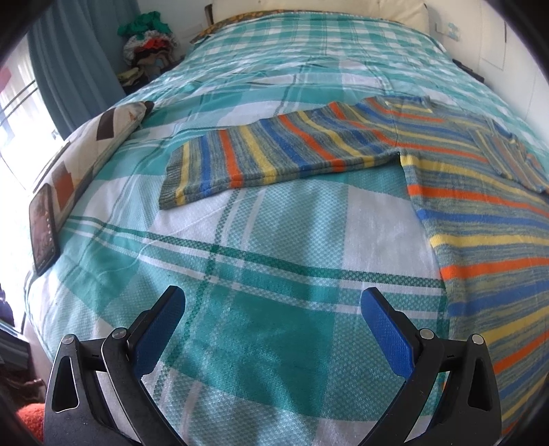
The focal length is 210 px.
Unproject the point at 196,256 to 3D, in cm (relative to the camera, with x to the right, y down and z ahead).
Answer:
(-5.6, 2.1, 15.0)

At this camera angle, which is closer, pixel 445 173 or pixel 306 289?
pixel 306 289

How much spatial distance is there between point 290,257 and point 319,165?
86 millimetres

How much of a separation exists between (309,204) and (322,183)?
2.6 centimetres

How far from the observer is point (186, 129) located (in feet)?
0.912

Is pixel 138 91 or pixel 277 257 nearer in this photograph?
pixel 277 257

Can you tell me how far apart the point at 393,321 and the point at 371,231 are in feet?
0.264

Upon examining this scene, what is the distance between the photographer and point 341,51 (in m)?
0.589

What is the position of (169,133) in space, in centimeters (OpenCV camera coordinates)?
(-16.5, -15.2, 29.1)

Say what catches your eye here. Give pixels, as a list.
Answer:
- pillow (89, 148)
- striped sweater (480, 213)

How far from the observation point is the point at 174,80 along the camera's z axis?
62.5cm

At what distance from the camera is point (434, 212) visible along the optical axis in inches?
5.37

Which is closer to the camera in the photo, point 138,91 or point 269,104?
point 269,104

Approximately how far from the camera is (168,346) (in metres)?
0.107

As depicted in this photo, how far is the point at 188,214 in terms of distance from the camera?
0.572 ft

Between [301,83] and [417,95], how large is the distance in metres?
0.220

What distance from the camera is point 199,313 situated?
122 millimetres

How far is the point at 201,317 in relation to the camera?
0.120 m
